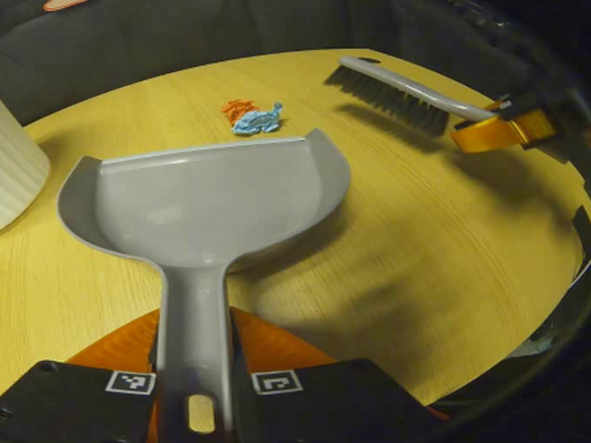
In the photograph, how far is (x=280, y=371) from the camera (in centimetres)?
7.8

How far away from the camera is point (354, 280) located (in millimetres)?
190

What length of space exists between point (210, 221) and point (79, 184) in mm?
115

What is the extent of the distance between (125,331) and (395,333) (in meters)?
0.16

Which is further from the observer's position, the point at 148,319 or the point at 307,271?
the point at 307,271

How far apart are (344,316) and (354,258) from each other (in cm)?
5.0

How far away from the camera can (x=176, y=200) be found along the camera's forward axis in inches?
7.97

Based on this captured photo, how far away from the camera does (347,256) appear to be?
0.20 meters

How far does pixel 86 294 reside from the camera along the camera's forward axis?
0.16 metres

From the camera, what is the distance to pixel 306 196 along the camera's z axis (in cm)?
21.8

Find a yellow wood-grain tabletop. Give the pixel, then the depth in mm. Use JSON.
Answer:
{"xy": [428, 244], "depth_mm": 213}

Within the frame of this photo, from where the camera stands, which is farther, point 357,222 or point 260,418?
point 357,222

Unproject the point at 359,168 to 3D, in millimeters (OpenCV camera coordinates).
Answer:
(65, -57, 265)

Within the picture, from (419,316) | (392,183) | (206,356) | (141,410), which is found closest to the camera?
(141,410)

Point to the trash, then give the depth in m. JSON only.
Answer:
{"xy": [254, 117], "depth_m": 0.284}

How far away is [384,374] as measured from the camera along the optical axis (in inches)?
3.03

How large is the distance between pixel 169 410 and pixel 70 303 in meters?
0.16

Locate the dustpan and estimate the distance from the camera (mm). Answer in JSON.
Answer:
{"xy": [202, 201], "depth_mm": 205}

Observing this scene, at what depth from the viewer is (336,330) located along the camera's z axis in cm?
16.6

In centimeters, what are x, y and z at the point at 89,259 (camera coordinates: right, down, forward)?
(-16.9, 4.0, 18.1)
